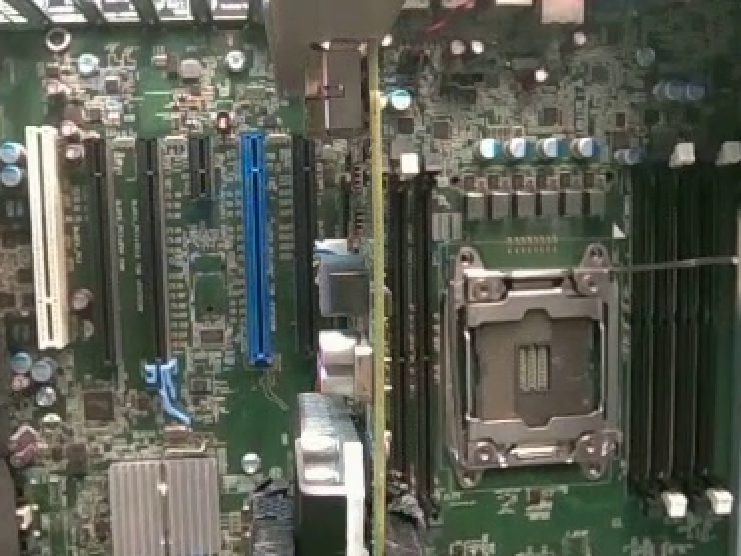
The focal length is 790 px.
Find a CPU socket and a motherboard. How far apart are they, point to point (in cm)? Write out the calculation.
CPU socket: at (528, 333), depth ~ 33.1 cm
Motherboard: at (170, 238), depth ~ 31.8 cm
Offset across the image ~ 15.4 cm
Depth offset = 33.1 - 31.8 = 1.3 cm
Total distance = sqrt(offset across the image**2 + depth offset**2) = sqrt(15.4**2 + 1.3**2) = 15.5 cm
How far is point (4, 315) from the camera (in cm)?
31.3
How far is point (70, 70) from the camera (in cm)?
30.9
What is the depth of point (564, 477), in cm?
34.0
